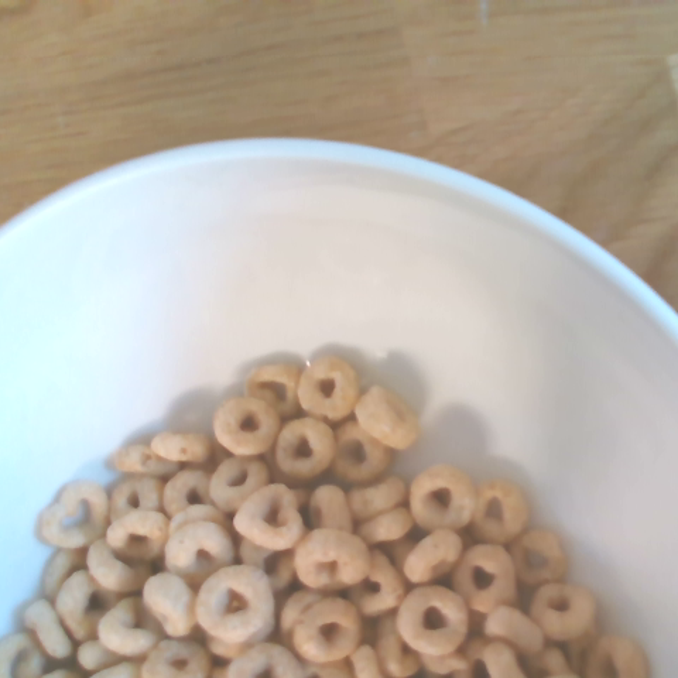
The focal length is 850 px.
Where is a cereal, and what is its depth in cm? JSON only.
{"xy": [95, 512], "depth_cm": 17.8}
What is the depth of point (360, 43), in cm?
18.3
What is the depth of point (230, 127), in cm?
18.9
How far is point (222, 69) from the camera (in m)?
0.19
